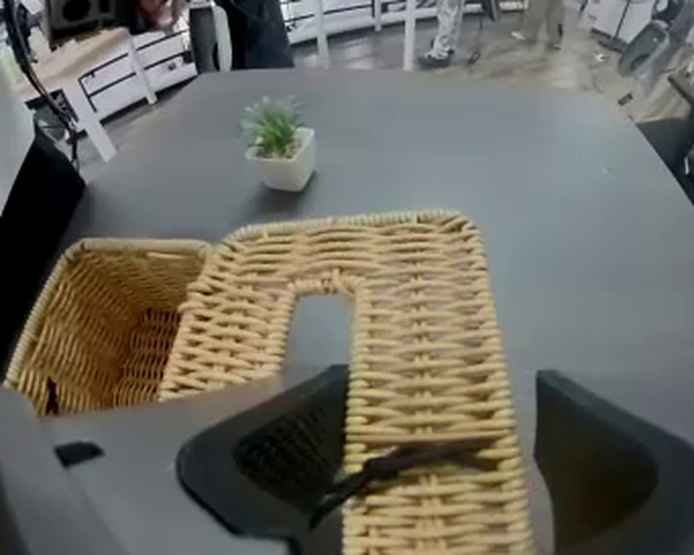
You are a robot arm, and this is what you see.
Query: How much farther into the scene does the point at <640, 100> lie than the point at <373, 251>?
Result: 133.2cm.
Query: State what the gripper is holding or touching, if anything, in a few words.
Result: Seemingly the wicker basket's lid
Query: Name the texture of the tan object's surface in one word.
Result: Woven
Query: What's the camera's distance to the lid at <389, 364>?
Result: 10.2cm.
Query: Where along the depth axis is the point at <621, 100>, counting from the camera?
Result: 153.3cm.
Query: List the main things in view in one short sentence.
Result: A wicker basket with a lid, a small potted plant, a grey table, and the gripper's dark fingers are in view, with people's legs in the background.
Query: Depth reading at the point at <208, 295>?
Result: 14.4cm.
